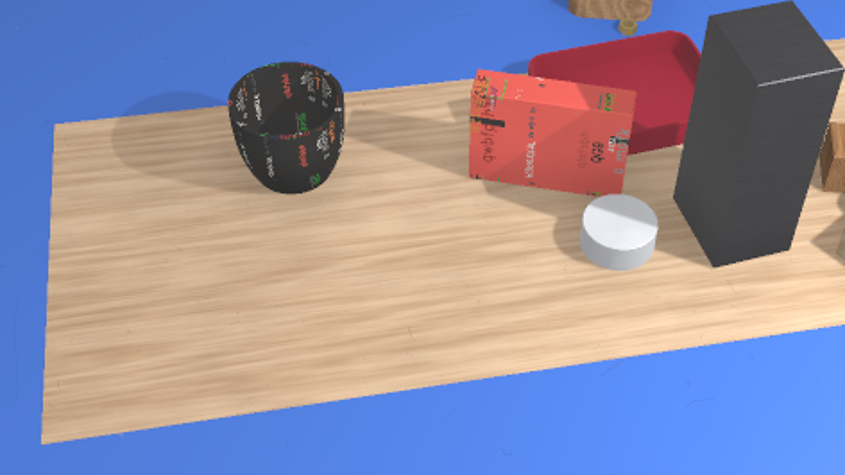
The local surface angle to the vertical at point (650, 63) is 88 degrees.
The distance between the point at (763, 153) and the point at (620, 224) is 4.4 inches.
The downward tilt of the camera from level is 48 degrees.
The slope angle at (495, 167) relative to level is 90 degrees.
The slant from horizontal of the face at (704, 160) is 90 degrees.
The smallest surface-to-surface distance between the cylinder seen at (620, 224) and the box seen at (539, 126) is 0.6 inches.
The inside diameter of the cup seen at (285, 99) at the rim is 2.7 inches.
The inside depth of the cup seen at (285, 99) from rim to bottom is 2.2 inches.
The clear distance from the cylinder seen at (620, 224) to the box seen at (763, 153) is 1.1 inches.
